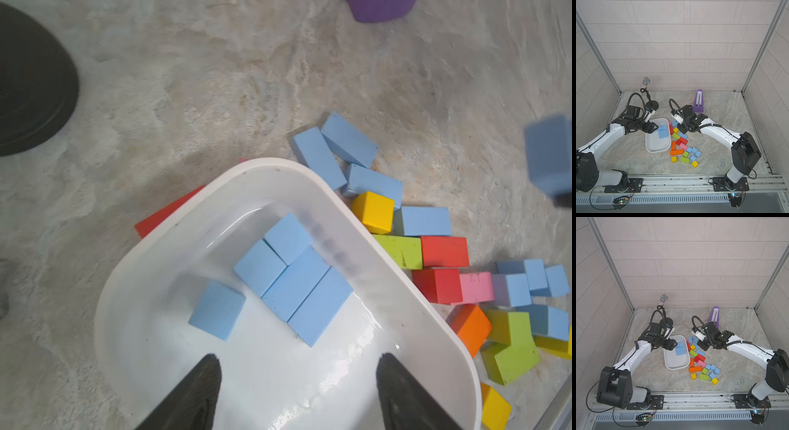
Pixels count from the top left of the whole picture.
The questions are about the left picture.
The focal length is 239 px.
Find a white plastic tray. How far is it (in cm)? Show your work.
Position in the image: (270, 165)
Endpoints: (100, 293), (420, 293)
Apparent size = 420 - 100 = 320 px
Real size ≈ 19.4 cm
Depth = focal length × real size / apparent size = 239 × 19.4 / 320 = 14.5 cm
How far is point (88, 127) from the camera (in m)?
0.191
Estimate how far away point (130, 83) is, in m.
0.205
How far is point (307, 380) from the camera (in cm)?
20.0
